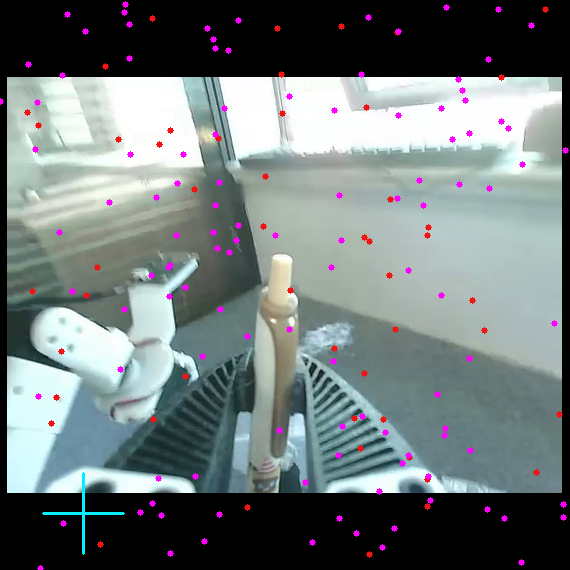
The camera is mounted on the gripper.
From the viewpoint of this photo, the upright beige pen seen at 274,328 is 10.6 cm away.
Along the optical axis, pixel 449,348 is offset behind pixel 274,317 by 45.2 cm.
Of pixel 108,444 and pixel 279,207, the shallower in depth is pixel 108,444.
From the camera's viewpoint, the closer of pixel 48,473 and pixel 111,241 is pixel 48,473.
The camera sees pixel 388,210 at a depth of 59.2 cm.
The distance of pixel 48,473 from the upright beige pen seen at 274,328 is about 53.2 cm.
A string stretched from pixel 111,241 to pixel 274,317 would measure 65.3 cm.
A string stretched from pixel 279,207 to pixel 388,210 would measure 24.5 cm.
